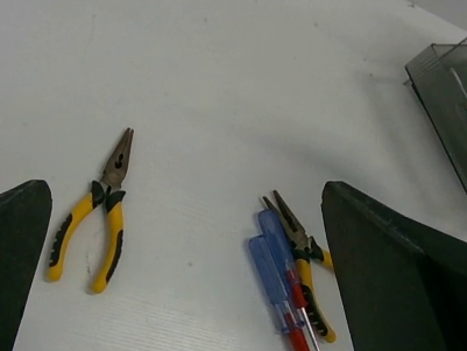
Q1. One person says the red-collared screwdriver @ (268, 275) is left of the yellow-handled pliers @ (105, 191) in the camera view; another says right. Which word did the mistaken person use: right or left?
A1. left

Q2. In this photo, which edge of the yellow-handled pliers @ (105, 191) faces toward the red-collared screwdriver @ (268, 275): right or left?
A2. right

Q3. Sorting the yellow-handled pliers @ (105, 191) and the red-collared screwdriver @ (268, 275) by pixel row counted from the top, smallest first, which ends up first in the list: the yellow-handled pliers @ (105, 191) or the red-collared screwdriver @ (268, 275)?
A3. the yellow-handled pliers

